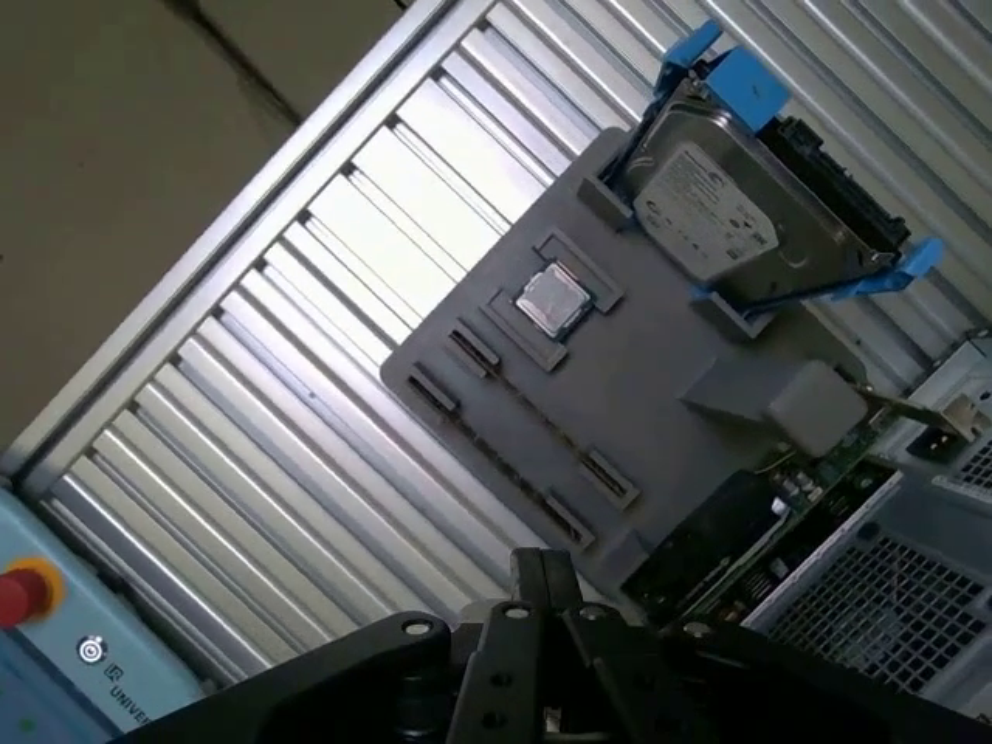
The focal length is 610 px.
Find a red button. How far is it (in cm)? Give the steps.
Location: (25, 595)
Edges: (25, 569), (25, 620)
Apparent span = 620 − 569 = 51 px
Real span ≈ 2.7 cm
Depth = focal length × real span ÷ apparent span = 610 × 2.7 ÷ 51 = 32.3 cm
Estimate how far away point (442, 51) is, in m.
0.36
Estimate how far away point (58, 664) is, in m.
0.34
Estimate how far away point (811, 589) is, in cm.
30.4
